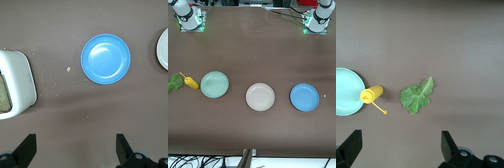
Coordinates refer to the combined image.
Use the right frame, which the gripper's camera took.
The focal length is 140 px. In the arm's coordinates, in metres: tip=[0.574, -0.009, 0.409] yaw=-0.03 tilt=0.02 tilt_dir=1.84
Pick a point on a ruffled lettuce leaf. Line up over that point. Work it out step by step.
Ruffled lettuce leaf: pixel (417, 95)
Where the gripper would land: (408, 90)
Offset right in the image ≈ 0.036 m
Offset up in the image ≈ -0.021 m
Image right, in the arm's axes = (cos(yaw), sin(yaw)) = (cos(-0.03), sin(-0.03)) = (1.000, -0.030)
Image up, in the arm's axes = (-sin(yaw), cos(yaw)) = (0.030, 1.000)
Move = offset right × image right + offset up × image up = 0.036 × (1.000, -0.030) + (-0.021) × (0.030, 1.000) = (0.035, -0.022) m
Goal = tip + move = (0.574, -0.009) + (0.035, -0.022) = (0.609, -0.031) m
Length of the move = √(0.035² + (-0.022)²) = 0.041 m
Lined up already (within 0.02 m)? 0.041 ≥ 0.02, so no
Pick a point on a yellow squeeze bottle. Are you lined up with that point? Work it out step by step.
Yellow squeeze bottle: pixel (371, 95)
Where the gripper would land: (408, 90)
Offset right in the image ≈ -0.114 m
Offset up in the image ≈ 0.004 m
Image right, in the arm's axes = (cos(yaw), sin(yaw)) = (cos(-0.03), sin(-0.03)) = (1.000, -0.030)
Image up, in the arm's axes = (-sin(yaw), cos(yaw)) = (0.030, 1.000)
Move = offset right × image right + offset up × image up = -0.114 × (1.000, -0.030) + 0.004 × (0.030, 1.000) = (-0.114, 0.007) m
Goal = tip + move = (0.574, -0.009) + (-0.114, 0.007) = (0.460, -0.002) m
Length of the move = √((-0.114)² + 0.007²) = 0.114 m
Lined up (within 0.02 m)? 0.114 ≥ 0.02, so no
